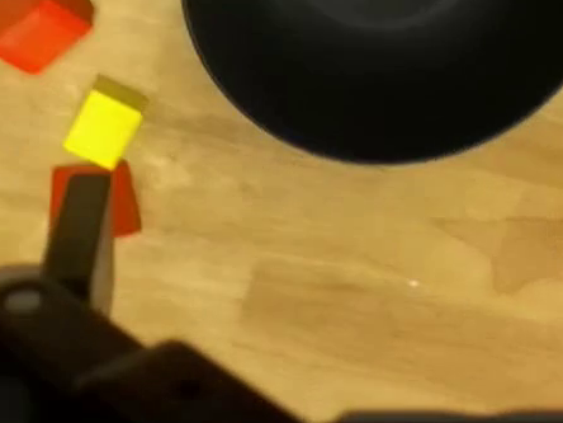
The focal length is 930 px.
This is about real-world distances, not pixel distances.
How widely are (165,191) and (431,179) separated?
13.9cm

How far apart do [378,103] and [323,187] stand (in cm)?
7.6

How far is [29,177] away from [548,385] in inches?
12.52

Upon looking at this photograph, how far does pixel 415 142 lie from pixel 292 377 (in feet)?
0.661

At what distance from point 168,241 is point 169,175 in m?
0.041

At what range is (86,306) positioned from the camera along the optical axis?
4.44 inches

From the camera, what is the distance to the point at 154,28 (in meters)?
0.442

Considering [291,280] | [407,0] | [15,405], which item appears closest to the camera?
[15,405]

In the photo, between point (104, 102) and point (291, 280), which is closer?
point (104, 102)

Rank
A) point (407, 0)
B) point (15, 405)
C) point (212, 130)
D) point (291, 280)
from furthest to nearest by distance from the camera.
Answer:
1. point (291, 280)
2. point (212, 130)
3. point (407, 0)
4. point (15, 405)

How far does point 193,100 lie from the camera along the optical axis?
1.519 ft

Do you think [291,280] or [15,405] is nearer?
[15,405]

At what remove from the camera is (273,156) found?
1.575 feet

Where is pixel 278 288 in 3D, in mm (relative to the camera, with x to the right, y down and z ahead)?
(-3, 42, 524)

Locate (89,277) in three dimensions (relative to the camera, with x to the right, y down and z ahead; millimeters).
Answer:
(-26, 9, 124)

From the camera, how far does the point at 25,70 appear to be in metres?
0.420

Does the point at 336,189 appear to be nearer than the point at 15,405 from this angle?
No

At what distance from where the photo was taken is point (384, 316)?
1.754 feet

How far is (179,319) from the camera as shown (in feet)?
1.760

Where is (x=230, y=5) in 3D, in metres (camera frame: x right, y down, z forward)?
(-0.023, -0.091, 0.405)

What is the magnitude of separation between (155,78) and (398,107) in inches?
4.77

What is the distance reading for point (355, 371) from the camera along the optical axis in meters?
0.556

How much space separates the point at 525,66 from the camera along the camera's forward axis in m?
0.405
